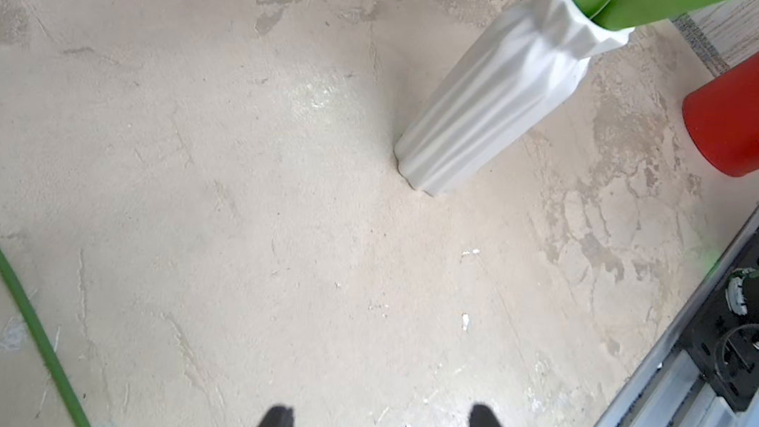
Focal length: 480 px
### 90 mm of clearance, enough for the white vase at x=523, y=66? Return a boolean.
true

